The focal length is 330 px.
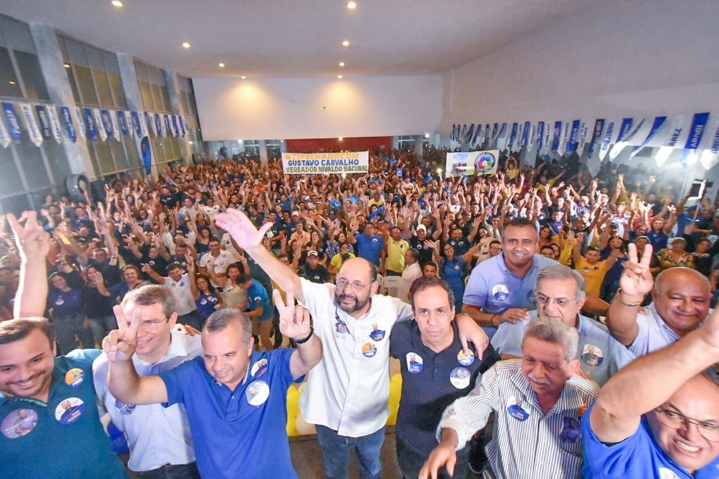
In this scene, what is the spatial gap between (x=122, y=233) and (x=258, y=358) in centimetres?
585

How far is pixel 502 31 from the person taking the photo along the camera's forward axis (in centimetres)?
1035

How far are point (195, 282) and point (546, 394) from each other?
4.10 m

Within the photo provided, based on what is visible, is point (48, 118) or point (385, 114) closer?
point (48, 118)

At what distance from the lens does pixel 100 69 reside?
11.4 metres

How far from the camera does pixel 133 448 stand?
76.8 inches

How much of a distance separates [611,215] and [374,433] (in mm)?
5663

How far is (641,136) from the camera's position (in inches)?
271

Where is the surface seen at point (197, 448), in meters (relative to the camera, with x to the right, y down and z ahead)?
(-0.85, 1.09, 1.72)

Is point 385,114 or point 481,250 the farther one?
point 385,114

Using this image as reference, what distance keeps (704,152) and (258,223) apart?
8.36 m

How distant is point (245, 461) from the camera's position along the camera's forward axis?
171 centimetres

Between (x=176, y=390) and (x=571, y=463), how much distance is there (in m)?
1.93

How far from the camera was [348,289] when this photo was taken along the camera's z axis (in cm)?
206

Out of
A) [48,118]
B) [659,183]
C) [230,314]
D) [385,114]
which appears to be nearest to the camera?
[230,314]

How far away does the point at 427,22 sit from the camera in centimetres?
933

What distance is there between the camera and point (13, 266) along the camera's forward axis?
13.9 ft

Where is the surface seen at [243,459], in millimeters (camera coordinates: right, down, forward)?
(-601, 1141, 1714)

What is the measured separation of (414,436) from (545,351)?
0.98 metres

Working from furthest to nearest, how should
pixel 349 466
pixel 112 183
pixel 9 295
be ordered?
pixel 112 183 → pixel 9 295 → pixel 349 466

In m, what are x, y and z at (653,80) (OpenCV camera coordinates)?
(5.89, -3.18, 6.58)

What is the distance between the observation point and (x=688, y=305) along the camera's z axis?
1942 millimetres

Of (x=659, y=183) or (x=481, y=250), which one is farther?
(x=659, y=183)
